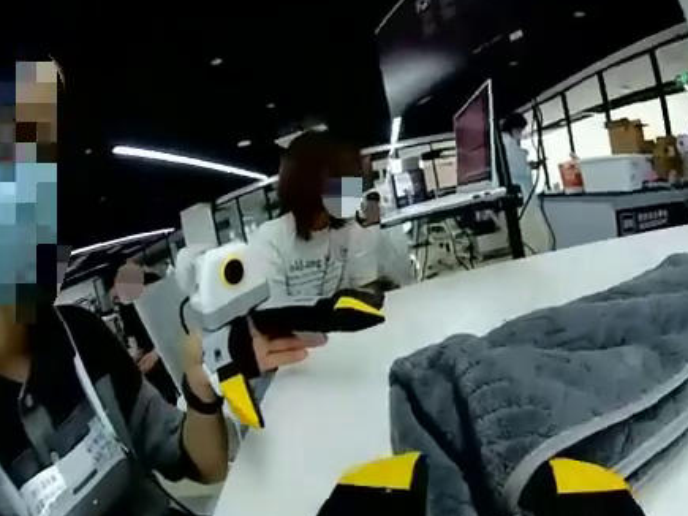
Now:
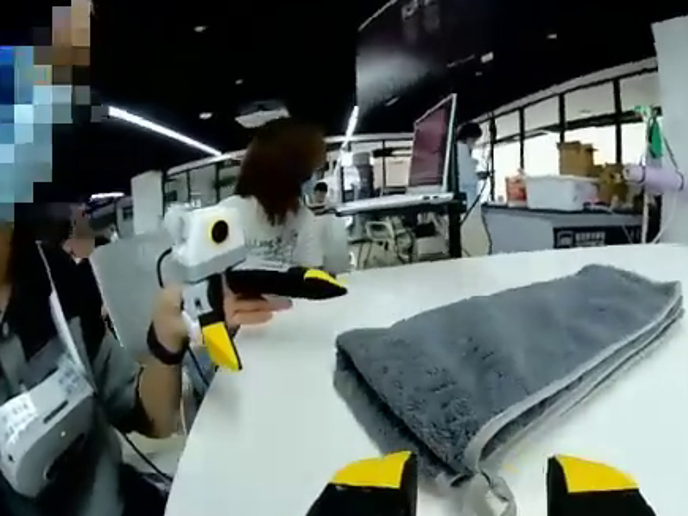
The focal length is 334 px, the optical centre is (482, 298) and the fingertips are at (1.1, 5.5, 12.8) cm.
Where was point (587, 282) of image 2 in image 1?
[672, 276]
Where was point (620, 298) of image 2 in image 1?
out of view
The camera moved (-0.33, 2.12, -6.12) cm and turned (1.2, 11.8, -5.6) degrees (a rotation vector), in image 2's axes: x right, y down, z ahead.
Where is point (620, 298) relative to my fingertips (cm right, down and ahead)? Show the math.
Match in image 1: out of view, so can't triangulate
Depth ≈ 32.4 cm
Right of the camera ≈ 14.2 cm
Down from the camera ≈ 0.0 cm
From the fingertips = (right, down, depth) - fingertips = (14.2, 0.0, 32.4) - (1.1, 5.5, 12.8) = (13.1, -5.5, 19.6) cm
If I closed now, would that point be between the fingertips? no
